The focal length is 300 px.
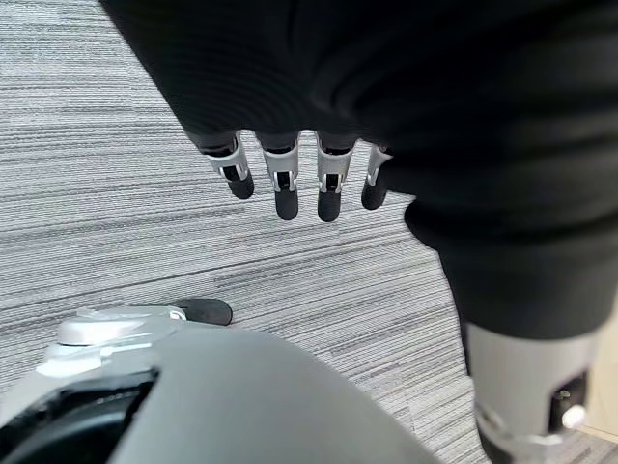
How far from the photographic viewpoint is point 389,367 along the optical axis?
626 mm

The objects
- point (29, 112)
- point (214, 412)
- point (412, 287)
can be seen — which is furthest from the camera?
point (412, 287)

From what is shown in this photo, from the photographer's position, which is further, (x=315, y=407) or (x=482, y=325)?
(x=315, y=407)

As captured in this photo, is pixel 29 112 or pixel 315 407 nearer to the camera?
pixel 315 407

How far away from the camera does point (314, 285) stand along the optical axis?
57.4cm

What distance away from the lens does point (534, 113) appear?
51 millimetres

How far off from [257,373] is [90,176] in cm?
52.1

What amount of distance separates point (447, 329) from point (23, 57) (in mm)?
920

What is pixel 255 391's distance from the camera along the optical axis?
10.2 cm

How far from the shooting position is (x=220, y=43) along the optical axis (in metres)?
0.065

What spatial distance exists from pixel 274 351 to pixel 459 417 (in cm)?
74.4

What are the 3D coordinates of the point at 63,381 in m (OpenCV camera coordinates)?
(-0.122, 0.064, 0.145)

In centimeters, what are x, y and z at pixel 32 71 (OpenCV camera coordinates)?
(-43.5, -27.3, 45.6)

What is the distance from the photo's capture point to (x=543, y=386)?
68mm

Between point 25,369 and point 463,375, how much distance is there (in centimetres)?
82.2

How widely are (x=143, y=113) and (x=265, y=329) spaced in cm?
42.4

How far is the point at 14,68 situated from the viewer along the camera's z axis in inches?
17.58

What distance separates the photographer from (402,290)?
25.51 inches

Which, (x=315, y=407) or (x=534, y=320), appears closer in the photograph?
(x=534, y=320)

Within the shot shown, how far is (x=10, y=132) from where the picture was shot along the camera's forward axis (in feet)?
1.465

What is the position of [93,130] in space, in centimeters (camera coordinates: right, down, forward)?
(-35.6, -19.1, 48.3)

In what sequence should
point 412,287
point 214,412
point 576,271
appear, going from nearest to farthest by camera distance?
point 576,271
point 214,412
point 412,287

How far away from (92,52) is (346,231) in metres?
0.523
